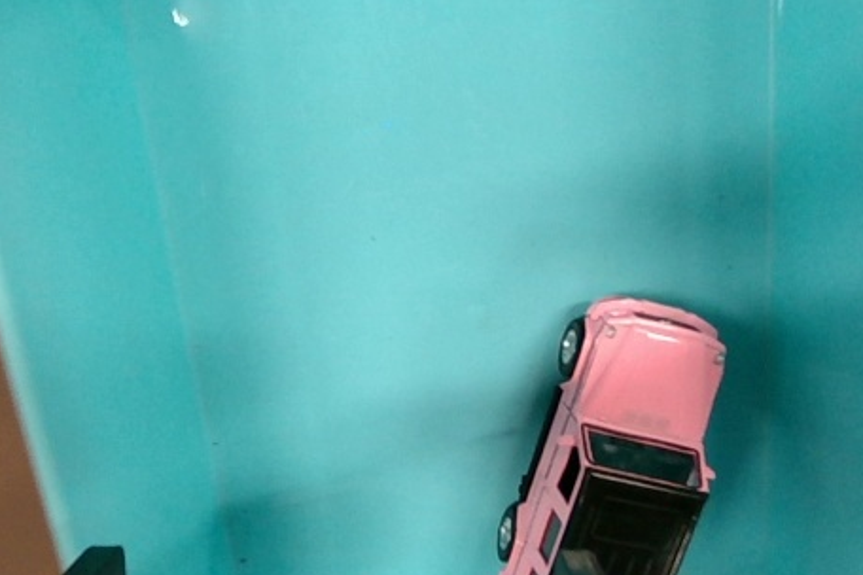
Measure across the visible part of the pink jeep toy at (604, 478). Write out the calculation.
True size ≈ 6.2 cm
Endpoints: (535, 455), (700, 510)
Size in the image = √((700 − 535)² + (510 − 455)²) = 174 px
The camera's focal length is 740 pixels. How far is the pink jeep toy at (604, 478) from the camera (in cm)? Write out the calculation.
Distance = focal length × true size / size in the image = 740 × 6.2 / 174 = 26.4 cm
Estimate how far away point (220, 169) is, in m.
0.263
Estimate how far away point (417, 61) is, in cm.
25.4
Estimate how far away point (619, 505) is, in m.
0.242
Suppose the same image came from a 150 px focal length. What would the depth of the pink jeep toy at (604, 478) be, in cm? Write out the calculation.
Distance = focal length × true size / size in the image = 150 × 6.2 / 174 = 5.3 cm
